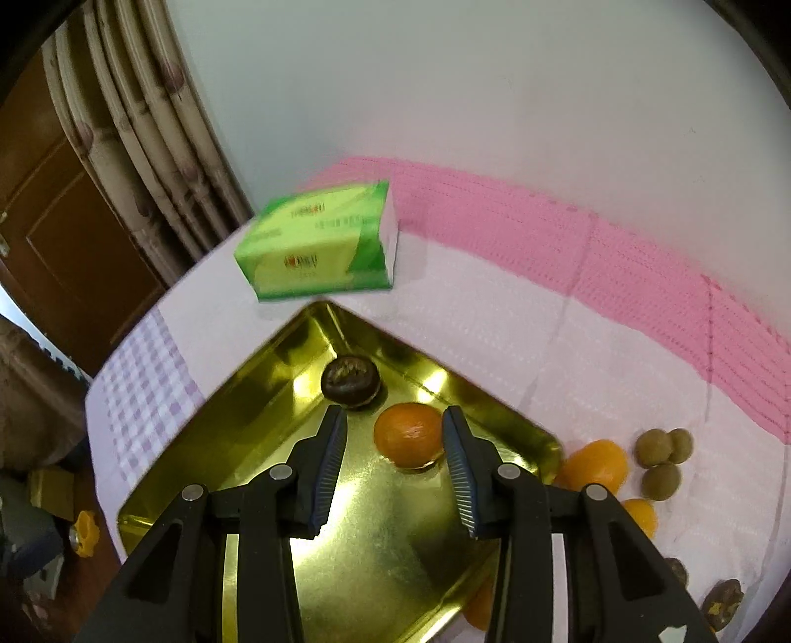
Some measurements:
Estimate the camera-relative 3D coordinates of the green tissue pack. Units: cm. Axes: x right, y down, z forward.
(-5.7, -7.0, 21.6)
